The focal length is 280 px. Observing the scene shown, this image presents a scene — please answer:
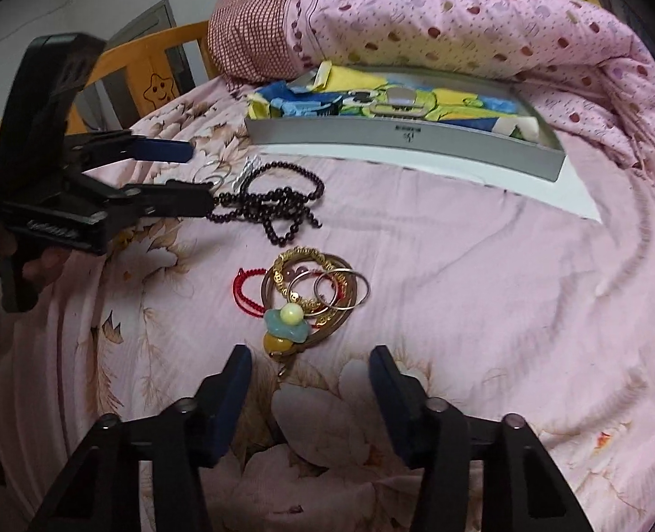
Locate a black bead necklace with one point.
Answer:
(270, 204)

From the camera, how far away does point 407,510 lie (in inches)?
2.71

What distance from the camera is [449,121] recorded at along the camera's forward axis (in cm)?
20.7

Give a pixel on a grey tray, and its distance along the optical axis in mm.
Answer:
[405,145], 245 mm

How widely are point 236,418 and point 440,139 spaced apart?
0.26 m

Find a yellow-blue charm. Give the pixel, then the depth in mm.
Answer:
[287, 327], 128 mm

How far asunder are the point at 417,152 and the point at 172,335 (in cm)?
25.4

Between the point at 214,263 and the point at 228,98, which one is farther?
the point at 228,98

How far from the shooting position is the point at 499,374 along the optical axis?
4.24 inches

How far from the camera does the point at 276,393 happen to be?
119 mm

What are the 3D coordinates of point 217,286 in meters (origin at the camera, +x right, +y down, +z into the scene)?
(-0.067, 0.012, 0.161)

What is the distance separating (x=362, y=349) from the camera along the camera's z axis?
5.07 inches

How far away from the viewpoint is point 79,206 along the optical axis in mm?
91

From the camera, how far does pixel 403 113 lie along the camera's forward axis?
0.770 ft

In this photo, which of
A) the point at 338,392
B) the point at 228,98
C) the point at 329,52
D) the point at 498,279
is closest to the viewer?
the point at 338,392

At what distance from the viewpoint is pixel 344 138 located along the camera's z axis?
0.26 metres

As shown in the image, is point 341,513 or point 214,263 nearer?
point 341,513

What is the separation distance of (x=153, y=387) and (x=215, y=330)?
1.91 inches

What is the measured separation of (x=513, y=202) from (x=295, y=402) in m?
0.21

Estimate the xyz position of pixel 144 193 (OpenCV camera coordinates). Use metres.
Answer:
(-0.090, -0.037, 0.113)
